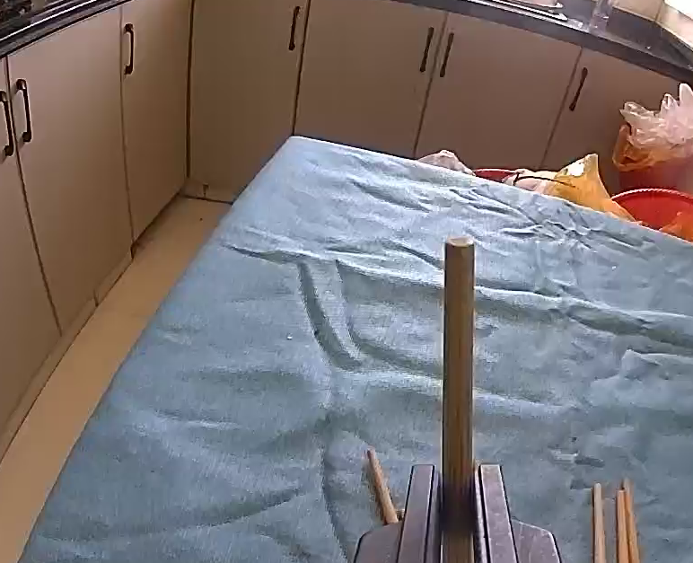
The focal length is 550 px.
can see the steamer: no
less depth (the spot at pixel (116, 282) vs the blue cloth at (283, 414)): the blue cloth at (283, 414)
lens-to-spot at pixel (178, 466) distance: 11.5 in
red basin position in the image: (687, 216)
